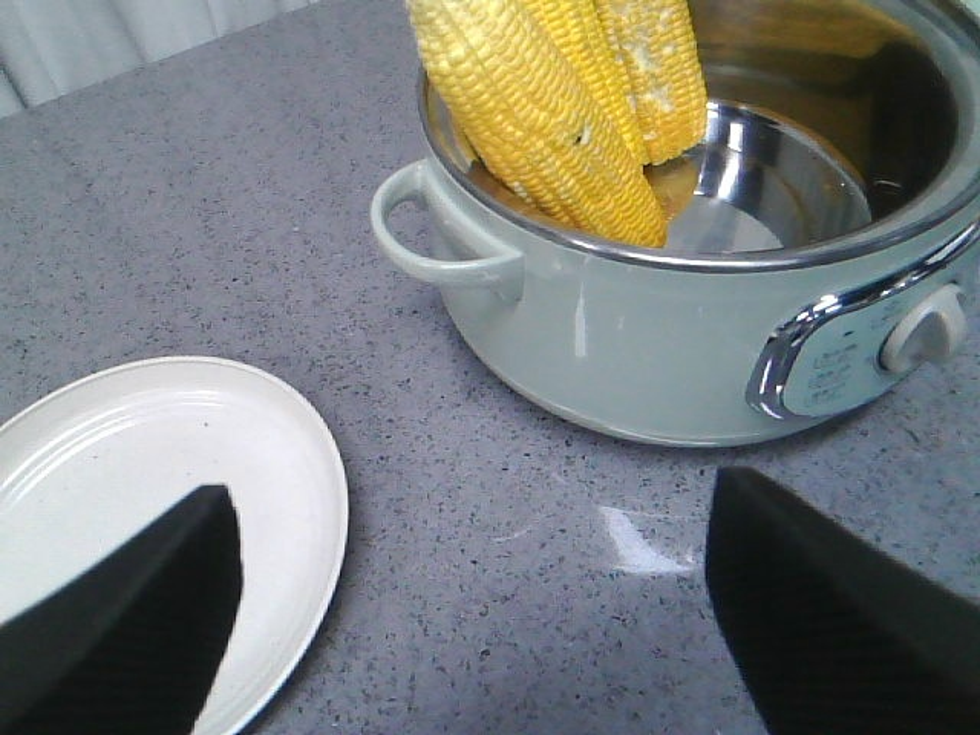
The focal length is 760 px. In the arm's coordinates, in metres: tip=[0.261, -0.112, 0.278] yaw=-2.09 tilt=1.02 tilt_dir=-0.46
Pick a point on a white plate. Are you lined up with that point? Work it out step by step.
White plate: pixel (120, 443)
Spot straight below the gripper: below the image
Offset right in the image ≈ -0.189 m
Offset up in the image ≈ 0.136 m
Image right, in the arm's axes = (cos(yaw), sin(yaw)) = (cos(-2.09), sin(-2.09)) = (-0.496, -0.868)
Image up, in the arm's axes = (-sin(yaw), cos(yaw)) = (0.868, -0.496)
Move = offset right * image right + offset up * image up = -0.189 * (-0.496, -0.868) + 0.136 * (0.868, -0.496) = (0.212, 0.097) m
New position = tip + move = (0.261, -0.112) + (0.212, 0.097) = (0.473, -0.015) m
Distance to move = sqrt(0.212^2 + 0.097^2) = 0.233 m
Lined up (within 0.02 m)? 0.233 >= 0.02, so no
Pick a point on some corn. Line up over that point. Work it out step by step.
Corn: pixel (529, 115)
Spot straight below the gripper: below the image
Offset right in the image ≈ 0.016 m
Offset up in the image ≈ 0.180 m
Image right, in the arm's axes = (cos(yaw), sin(yaw)) = (cos(-2.09), sin(-2.09)) = (-0.496, -0.868)
Image up, in the arm's axes = (-sin(yaw), cos(yaw)) = (0.868, -0.496)
Move = offset right * image right + offset up * image up = 0.016 * (-0.496, -0.868) + 0.180 * (0.868, -0.496) = (0.148, -0.103) m
New position = tip + move = (0.261, -0.112) + (0.148, -0.103) = (0.409, -0.215) m
Distance to move = sqrt(0.148^2 + (-0.103)^2) = 0.180 m
Lined up to begin with (within 0.02 m)? 0.180 >= 0.02, so no
